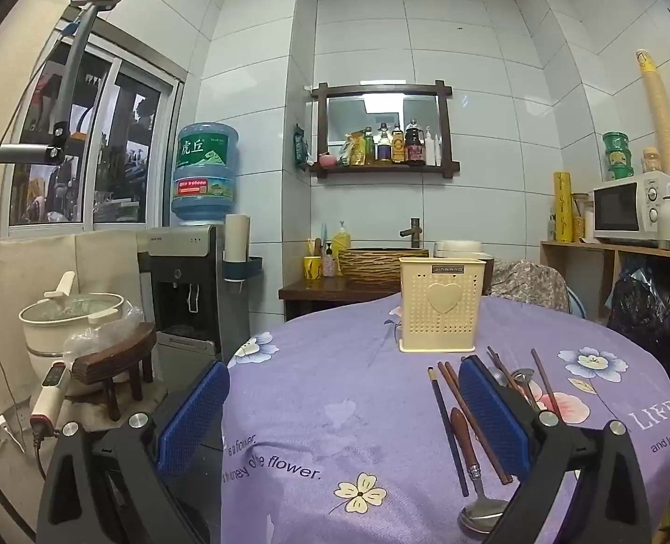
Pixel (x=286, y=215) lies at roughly 1.178 m from the camera.
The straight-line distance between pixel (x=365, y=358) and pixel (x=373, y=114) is 1.400 m.
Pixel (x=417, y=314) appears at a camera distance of 0.445 m.
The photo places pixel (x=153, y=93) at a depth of 0.921 m.
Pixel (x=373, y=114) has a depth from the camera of 1.397 m.
